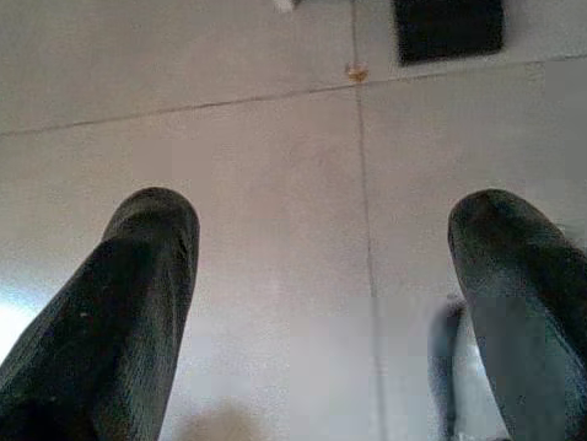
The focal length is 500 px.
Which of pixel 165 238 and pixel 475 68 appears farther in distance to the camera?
pixel 475 68

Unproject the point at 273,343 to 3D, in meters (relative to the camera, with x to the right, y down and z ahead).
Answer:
(-0.025, 0.151, 0.625)

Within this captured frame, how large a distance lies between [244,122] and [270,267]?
191 mm

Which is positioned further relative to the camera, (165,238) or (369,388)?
(369,388)

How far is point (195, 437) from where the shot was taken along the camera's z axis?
0.645 meters

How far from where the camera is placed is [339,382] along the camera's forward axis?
60.3 centimetres

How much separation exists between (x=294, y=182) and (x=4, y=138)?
1.593 ft

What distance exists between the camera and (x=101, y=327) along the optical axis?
6.2 cm

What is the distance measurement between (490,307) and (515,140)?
551 mm

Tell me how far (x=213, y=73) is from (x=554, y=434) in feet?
2.162

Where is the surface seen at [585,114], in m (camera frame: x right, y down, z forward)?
(0.334, -0.121, 0.566)

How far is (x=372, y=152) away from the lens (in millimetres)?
611

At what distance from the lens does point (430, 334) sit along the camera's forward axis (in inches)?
22.98

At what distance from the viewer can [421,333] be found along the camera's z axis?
23.05 inches

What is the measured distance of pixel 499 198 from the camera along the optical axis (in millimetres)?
97

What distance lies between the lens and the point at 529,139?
1.882 ft

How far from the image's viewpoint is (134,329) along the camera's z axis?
0.063 meters

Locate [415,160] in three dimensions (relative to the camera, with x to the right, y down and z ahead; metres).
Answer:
(0.147, -0.073, 0.599)

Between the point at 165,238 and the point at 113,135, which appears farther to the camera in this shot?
the point at 113,135

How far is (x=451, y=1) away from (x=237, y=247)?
39.1 centimetres
